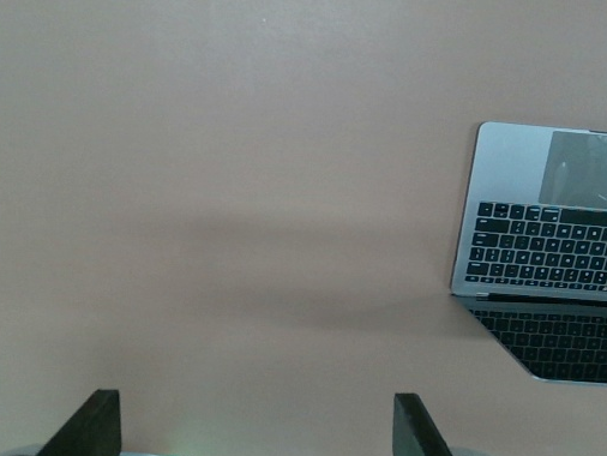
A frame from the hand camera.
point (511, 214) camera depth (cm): 55.5
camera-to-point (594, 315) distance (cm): 56.2
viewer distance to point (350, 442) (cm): 63.3
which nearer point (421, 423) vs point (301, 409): point (421, 423)
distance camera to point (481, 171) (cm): 54.0
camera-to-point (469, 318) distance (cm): 59.4
